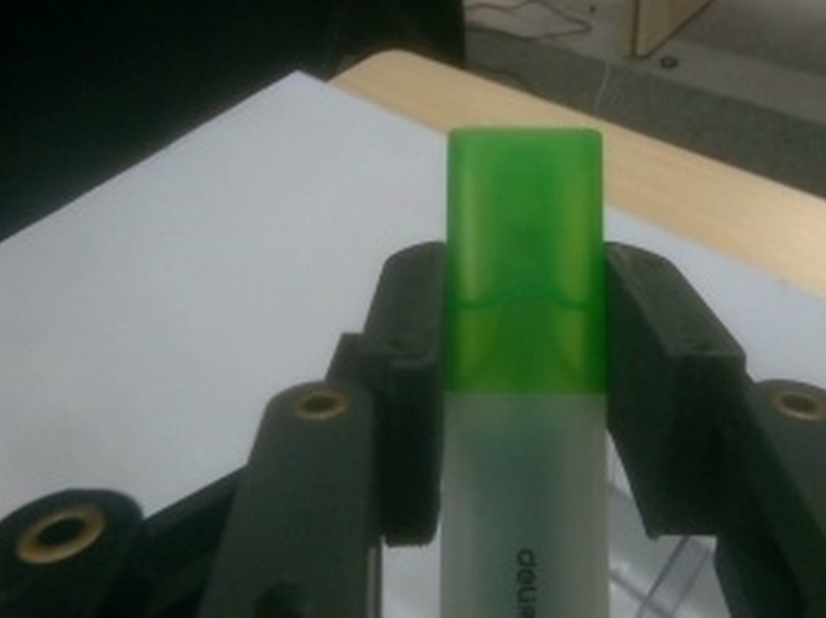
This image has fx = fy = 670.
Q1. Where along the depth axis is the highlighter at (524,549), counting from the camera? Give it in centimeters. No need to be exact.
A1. approx. 8 centimeters

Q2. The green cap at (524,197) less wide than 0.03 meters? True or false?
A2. true

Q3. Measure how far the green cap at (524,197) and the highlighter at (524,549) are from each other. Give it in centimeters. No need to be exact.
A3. approx. 4 centimeters

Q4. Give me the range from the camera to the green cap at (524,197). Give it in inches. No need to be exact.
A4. approx. 3 inches

